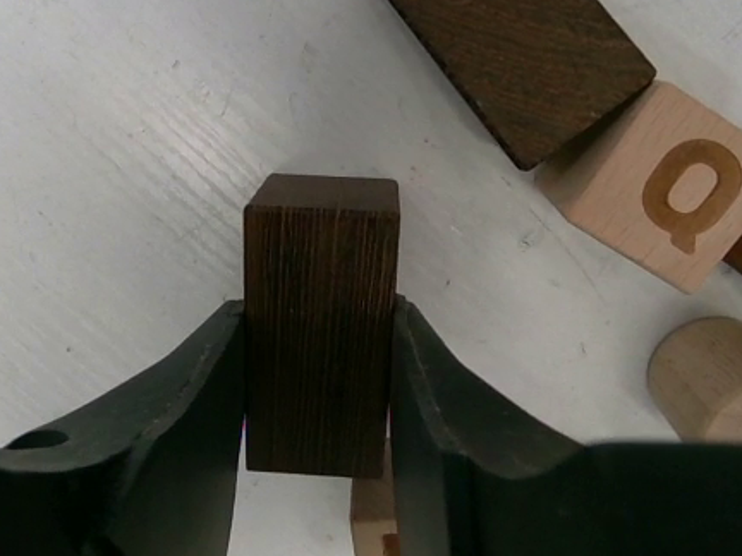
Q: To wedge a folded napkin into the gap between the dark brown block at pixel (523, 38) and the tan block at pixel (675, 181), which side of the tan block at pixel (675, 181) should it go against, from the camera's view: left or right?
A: Left.
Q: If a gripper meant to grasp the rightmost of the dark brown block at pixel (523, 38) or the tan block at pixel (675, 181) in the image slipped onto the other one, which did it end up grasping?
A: The dark brown block.
